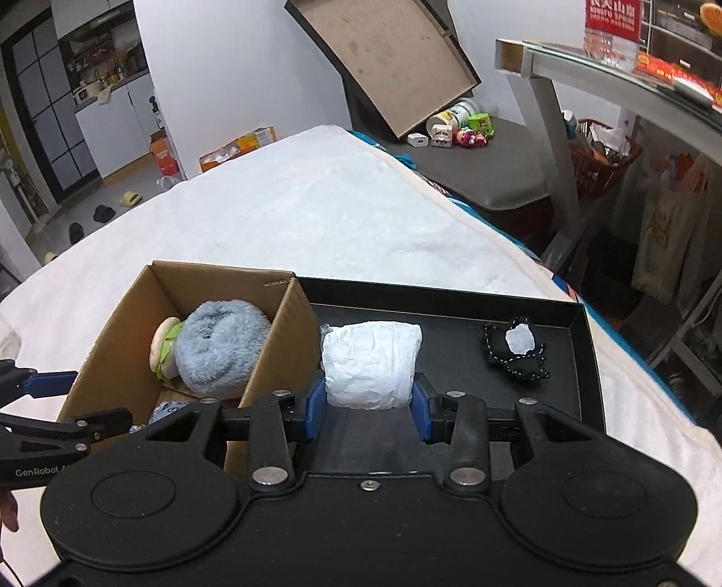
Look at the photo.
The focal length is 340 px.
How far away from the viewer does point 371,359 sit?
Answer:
12.9 cm.
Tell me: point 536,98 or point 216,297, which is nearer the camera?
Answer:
Point 216,297.
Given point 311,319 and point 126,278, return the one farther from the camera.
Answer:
Point 126,278.
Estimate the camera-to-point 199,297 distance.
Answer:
26.3 cm.
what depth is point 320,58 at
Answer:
130.5 cm.
